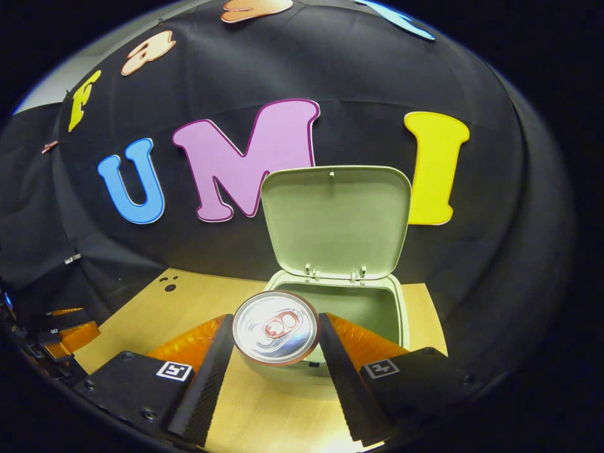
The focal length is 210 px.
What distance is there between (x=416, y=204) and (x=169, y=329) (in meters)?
0.798

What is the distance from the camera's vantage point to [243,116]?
1.122 ft

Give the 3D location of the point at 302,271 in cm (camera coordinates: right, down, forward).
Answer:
(0.2, 8.4, 32.6)

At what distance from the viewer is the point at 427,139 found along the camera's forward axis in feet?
1.015

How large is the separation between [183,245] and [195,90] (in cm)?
56.8

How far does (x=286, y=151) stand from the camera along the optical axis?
0.378m

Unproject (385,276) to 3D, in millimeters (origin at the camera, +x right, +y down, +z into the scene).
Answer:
(131, 85, 284)

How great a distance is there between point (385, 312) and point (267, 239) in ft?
1.204

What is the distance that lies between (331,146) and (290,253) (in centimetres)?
24.2

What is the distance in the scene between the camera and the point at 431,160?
13.12 inches

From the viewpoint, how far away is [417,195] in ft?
1.269

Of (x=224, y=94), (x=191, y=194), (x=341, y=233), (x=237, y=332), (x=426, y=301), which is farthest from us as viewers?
(x=426, y=301)

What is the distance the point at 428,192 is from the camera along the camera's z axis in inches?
14.85

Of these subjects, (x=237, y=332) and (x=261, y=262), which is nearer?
(x=237, y=332)

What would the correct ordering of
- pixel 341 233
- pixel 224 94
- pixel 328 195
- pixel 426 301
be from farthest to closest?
pixel 426 301 → pixel 224 94 → pixel 341 233 → pixel 328 195

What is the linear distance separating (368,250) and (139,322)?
30.25 inches

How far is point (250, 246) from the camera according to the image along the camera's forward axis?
568mm

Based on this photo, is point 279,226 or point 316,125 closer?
point 279,226

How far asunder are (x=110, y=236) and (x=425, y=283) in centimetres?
131.6

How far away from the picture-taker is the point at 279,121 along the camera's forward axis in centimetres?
34.2

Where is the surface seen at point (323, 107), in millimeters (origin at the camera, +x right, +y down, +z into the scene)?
(50, -255, 318)

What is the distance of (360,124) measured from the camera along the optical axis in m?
0.327

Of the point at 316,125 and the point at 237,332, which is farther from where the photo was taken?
the point at 316,125
